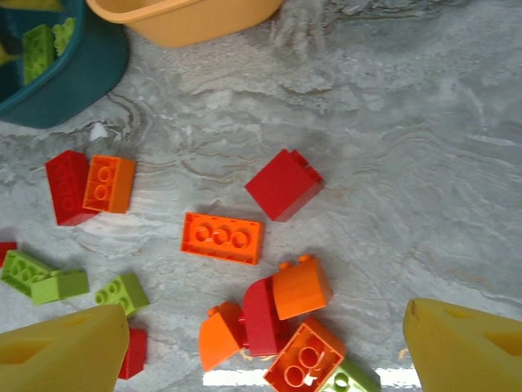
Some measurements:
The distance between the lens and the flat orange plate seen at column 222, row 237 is 24.5 cm.
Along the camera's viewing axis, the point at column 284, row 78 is 25.0 cm out.
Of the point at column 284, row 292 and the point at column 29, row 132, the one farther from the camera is the point at column 29, row 132.
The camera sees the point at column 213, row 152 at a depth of 26.5 cm.
